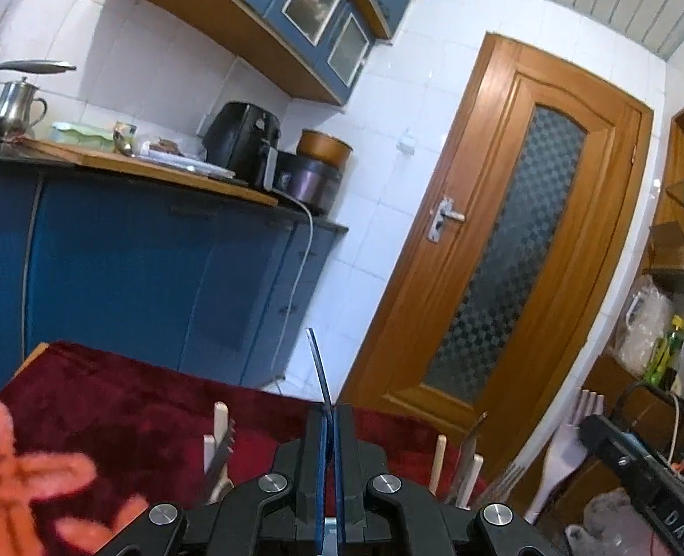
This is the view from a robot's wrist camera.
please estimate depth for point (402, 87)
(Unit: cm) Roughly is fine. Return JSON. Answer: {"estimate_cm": 143}
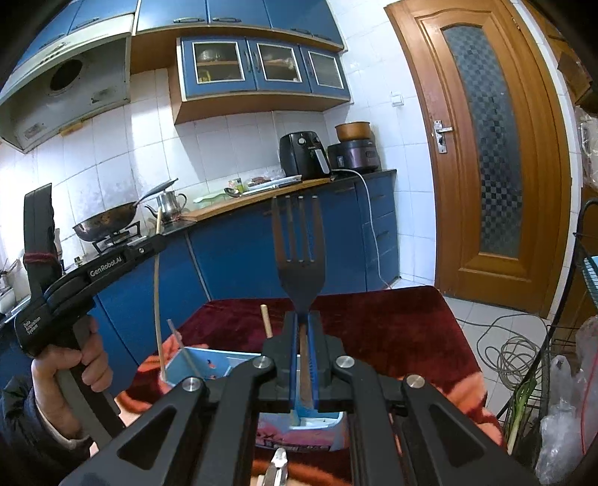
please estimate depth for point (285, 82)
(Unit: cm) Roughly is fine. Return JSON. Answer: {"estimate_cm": 96}
